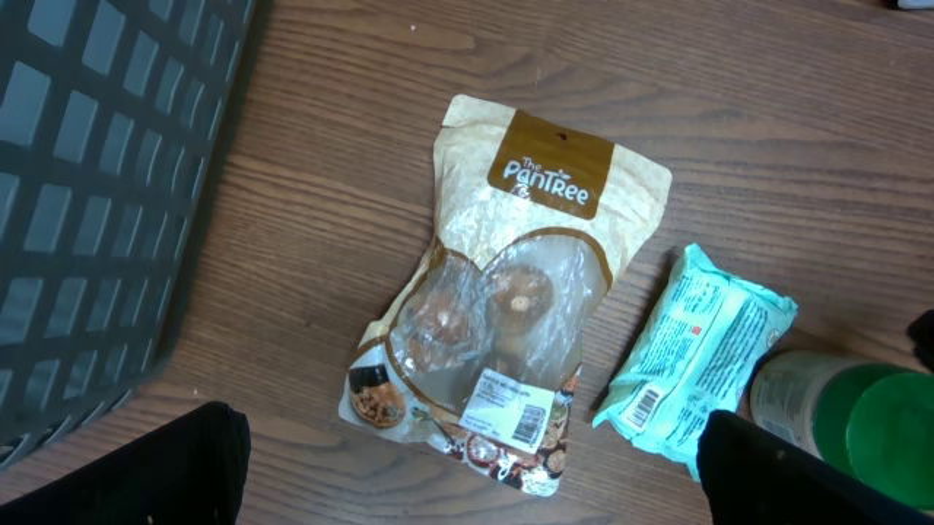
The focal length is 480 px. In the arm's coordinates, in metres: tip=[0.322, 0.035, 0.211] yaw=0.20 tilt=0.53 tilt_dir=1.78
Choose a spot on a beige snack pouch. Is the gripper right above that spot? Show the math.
Beige snack pouch: at (461, 381)
Spot straight below the gripper: (468, 344)
Error right in the image ≈ -0.003 m
Error up in the image ≈ -0.021 m
Image right, in the arm's axes = (cos(yaw), sin(yaw)) = (cos(0.20), sin(0.20)) = (0.980, 0.199)
Image up, in the arm's axes = (-sin(yaw), cos(yaw)) = (-0.199, 0.980)
Move = error right · image right + error up · image up = -0.003 · (0.980, 0.199) + (-0.021) · (-0.199, 0.980) = (0.001, -0.021) m
Goal = tip + move = (0.322, 0.035) + (0.001, -0.021) = (0.323, 0.014) m
Length of the move = √(0.001² + (-0.021)²) = 0.021 m
Lined up (within 0.02 m)? 0.021 ≥ 0.02, so no
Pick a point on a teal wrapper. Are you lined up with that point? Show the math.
Teal wrapper: at (721, 318)
Spot straight below the gripper: (468, 344)
Error right in the image ≈ 0.152 m
Error up in the image ≈ 0.017 m
Image right, in the arm's axes = (cos(yaw), sin(yaw)) = (cos(0.20), sin(0.20)) = (0.980, 0.199)
Image up, in the arm's axes = (-sin(yaw), cos(yaw)) = (-0.199, 0.980)
Move = error right · image right + error up · image up = 0.152 · (0.980, 0.199) + 0.017 · (-0.199, 0.980) = (0.146, 0.047) m
Goal = tip + move = (0.322, 0.035) + (0.146, 0.047) = (0.468, 0.082) m
Length of the move = √(0.146² + 0.047²) = 0.153 m
Lined up (within 0.02 m)? 0.153 ≥ 0.02, so no
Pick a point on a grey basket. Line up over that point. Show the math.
Grey basket: at (118, 66)
Spot straight below the gripper: (468, 344)
Error right in the image ≈ -0.140 m
Error up in the image ≈ 0.118 m
Image right, in the arm's axes = (cos(yaw), sin(yaw)) = (cos(0.20), sin(0.20)) = (0.980, 0.199)
Image up, in the arm's axes = (-sin(yaw), cos(yaw)) = (-0.199, 0.980)
Move = error right · image right + error up · image up = -0.140 · (0.980, 0.199) + 0.118 · (-0.199, 0.980) = (-0.161, 0.088) m
Goal = tip + move = (0.322, 0.035) + (-0.161, 0.088) = (0.161, 0.123) m
Length of the move = √((-0.161)² + 0.088²) = 0.183 m
Lined up before moving (within 0.02 m)? 0.183 ≥ 0.02, so no
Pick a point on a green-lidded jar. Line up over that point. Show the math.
Green-lidded jar: at (848, 407)
Spot straight below the gripper: (468, 344)
Error right in the image ≈ 0.185 m
Error up in the image ≈ -0.023 m
Image right, in the arm's axes = (cos(yaw), sin(yaw)) = (cos(0.20), sin(0.20)) = (0.980, 0.199)
Image up, in the arm's axes = (-sin(yaw), cos(yaw)) = (-0.199, 0.980)
Move = error right · image right + error up · image up = 0.185 · (0.980, 0.199) + (-0.023) · (-0.199, 0.980) = (0.186, 0.014) m
Goal = tip + move = (0.322, 0.035) + (0.186, 0.014) = (0.508, 0.049) m
Length of the move = √(0.186² + 0.014²) = 0.187 m
Lined up before moving (within 0.02 m)? 0.187 ≥ 0.02, so no
